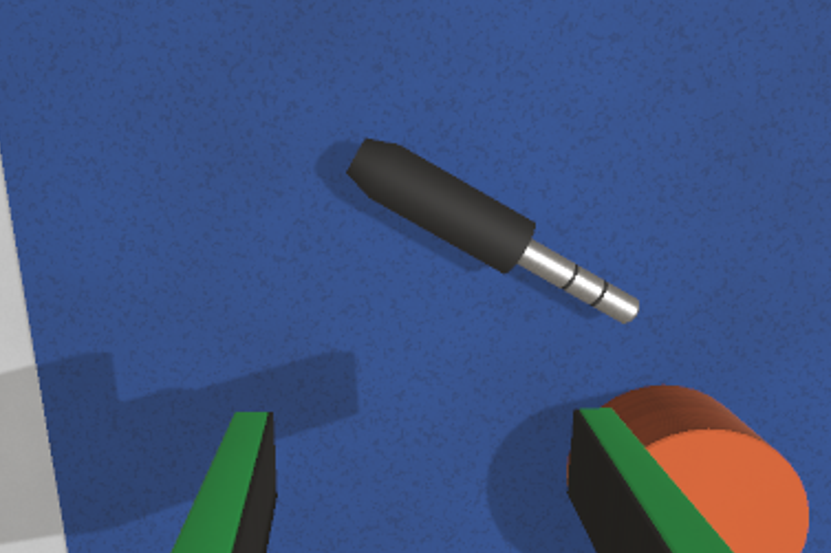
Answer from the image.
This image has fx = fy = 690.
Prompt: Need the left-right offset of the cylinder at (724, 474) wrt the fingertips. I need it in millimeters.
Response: 65 millimeters to the right

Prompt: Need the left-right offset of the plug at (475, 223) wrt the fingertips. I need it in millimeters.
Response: 14 millimeters to the right

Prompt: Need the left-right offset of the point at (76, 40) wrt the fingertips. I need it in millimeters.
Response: 73 millimeters to the left

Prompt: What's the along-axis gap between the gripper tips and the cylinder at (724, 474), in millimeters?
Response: 25 millimeters

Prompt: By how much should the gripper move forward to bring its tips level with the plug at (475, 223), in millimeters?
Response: 42 millimeters

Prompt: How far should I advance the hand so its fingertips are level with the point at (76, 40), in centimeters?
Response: 6.2 centimeters

